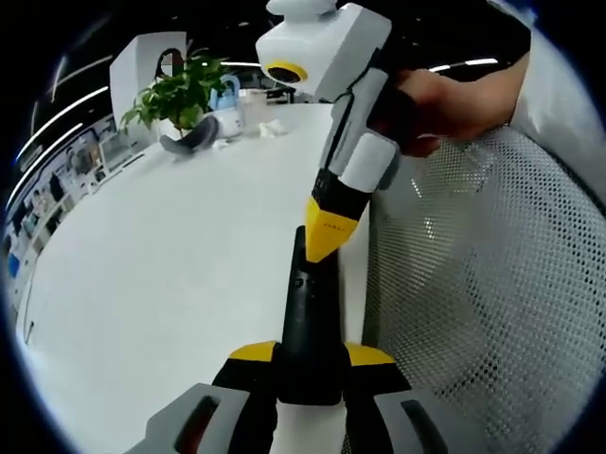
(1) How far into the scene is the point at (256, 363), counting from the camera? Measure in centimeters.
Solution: Roughly 7.8 cm
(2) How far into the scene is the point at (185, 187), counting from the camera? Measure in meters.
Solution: Roughly 0.291 m
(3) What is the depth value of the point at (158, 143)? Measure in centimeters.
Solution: Roughly 70.6 cm
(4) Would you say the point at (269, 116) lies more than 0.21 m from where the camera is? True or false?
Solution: True
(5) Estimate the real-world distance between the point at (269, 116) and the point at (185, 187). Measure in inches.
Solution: Roughly 12.3 in
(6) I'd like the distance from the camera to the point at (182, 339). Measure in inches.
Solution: Roughly 4.7 in
